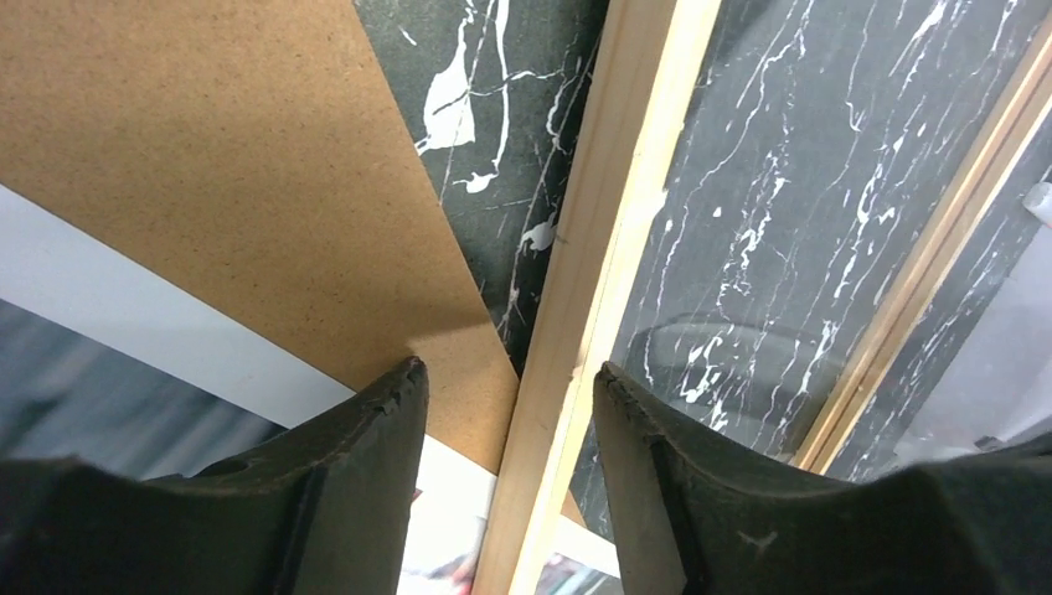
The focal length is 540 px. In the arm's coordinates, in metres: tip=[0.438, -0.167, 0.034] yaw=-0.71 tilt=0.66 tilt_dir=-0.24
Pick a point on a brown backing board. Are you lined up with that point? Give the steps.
Brown backing board: at (206, 136)
Where the gripper would land, going straight down: (482, 341)
Offset right in the image ≈ -0.054 m
Offset up in the image ≈ 0.070 m
Image right, in the arm's axes = (cos(yaw), sin(yaw)) = (cos(-0.71), sin(-0.71)) = (0.758, -0.652)
Image up, in the arm's axes = (-sin(yaw), cos(yaw)) = (0.652, 0.758)
Move = offset right · image right + offset up · image up = -0.054 · (0.758, -0.652) + 0.070 · (0.652, 0.758) = (0.005, 0.088) m
Target = tip + move = (0.438, -0.167) + (0.005, 0.088) = (0.443, -0.079) m
Distance to move = √(0.005² + 0.088²) = 0.088 m
Lined up (within 0.02 m)? 0.088 ≥ 0.02, so no
